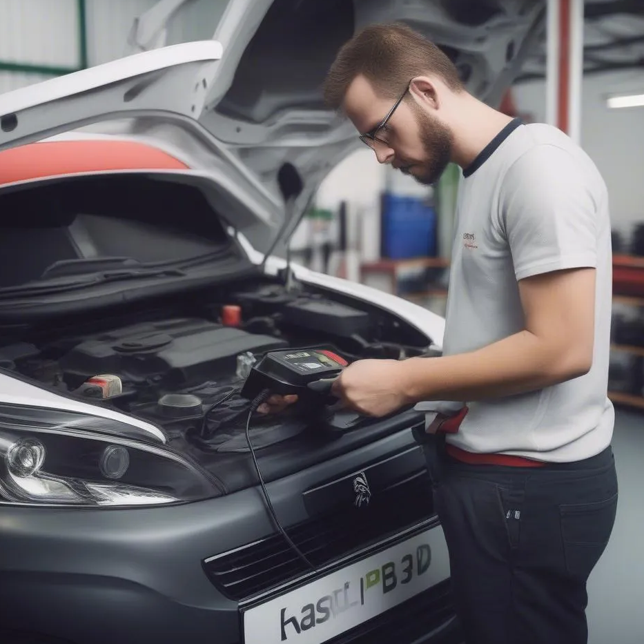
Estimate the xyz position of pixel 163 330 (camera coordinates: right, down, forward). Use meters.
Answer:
(-0.44, 0.02, 2.02)

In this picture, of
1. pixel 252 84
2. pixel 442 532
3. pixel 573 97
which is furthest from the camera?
pixel 573 97

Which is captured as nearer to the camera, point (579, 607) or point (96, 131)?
point (579, 607)

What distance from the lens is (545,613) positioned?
1210mm

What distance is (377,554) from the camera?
146 cm

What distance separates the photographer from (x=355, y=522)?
1.46m

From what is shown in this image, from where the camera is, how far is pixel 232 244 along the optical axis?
2485mm

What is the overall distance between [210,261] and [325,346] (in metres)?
0.83

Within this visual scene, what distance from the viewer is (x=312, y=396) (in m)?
1.42

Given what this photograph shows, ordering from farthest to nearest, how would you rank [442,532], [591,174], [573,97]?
[573,97] → [442,532] → [591,174]

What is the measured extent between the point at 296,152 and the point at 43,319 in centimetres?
101

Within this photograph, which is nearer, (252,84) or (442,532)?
(442,532)

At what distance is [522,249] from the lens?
1068 millimetres

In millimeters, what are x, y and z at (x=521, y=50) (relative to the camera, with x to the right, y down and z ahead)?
(652, -889, 2398)

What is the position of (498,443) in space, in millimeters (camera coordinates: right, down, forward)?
(290, 200, 1201)

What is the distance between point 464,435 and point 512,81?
172 centimetres

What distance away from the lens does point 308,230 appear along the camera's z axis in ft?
24.5

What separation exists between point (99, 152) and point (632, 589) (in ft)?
7.45

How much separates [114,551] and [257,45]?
1454 millimetres

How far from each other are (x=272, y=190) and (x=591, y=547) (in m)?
1.63

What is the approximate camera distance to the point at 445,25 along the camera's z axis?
219 centimetres

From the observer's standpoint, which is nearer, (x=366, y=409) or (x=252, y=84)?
(x=366, y=409)

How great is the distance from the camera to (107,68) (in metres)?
1.52
